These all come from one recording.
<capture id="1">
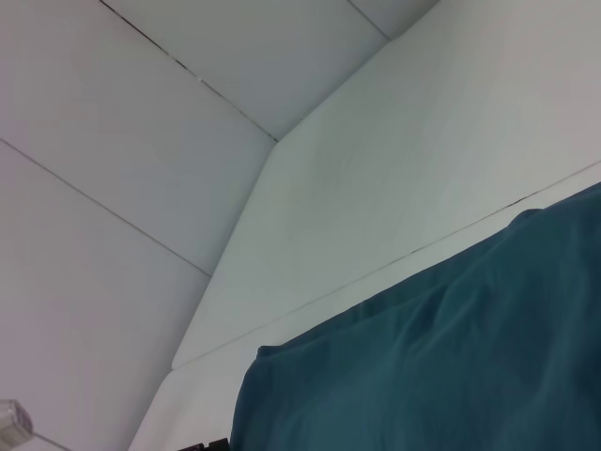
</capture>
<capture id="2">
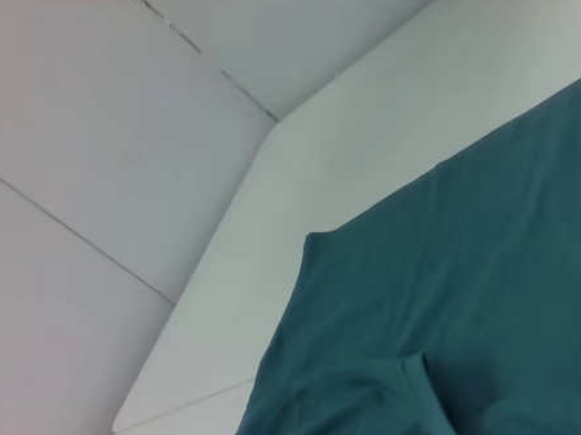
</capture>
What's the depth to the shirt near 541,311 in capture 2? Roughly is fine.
Around 45cm.
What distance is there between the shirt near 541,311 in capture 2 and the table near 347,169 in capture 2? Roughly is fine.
Somewhere around 46cm.
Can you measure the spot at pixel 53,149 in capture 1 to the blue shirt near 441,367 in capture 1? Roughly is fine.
About 87cm apart.
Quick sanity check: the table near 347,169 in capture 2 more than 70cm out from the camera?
yes
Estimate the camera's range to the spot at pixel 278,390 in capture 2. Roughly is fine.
Close to 66cm.
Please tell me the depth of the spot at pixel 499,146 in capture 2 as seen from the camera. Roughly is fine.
63cm.
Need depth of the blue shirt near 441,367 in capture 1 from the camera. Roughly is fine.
It's 42cm away.
